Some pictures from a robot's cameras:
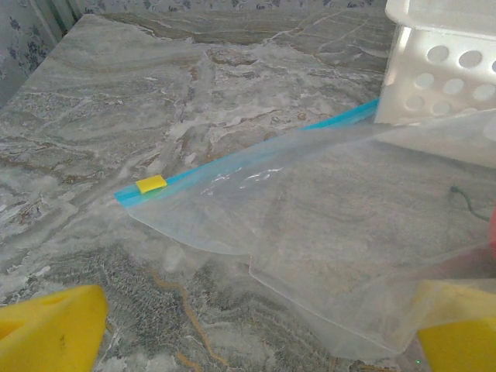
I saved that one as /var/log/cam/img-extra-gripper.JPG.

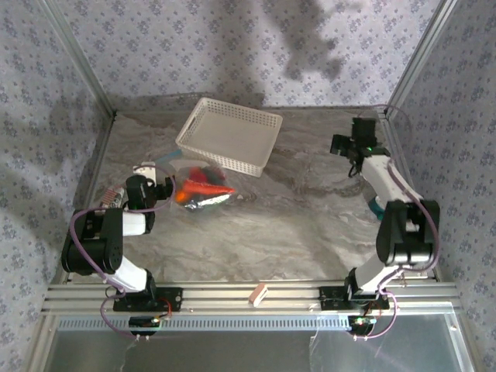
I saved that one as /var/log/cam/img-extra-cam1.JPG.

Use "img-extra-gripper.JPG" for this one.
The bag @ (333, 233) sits 0.175 m from the camera.
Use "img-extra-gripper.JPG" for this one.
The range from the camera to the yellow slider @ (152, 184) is 0.202 m.
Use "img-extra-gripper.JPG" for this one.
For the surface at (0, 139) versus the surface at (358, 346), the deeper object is the surface at (0, 139).
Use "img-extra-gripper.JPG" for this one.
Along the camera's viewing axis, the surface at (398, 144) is 0.215 m out.
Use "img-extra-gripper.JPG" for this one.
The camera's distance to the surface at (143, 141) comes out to 0.228 m.
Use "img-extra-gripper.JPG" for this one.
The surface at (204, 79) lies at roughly 0.275 m from the camera.
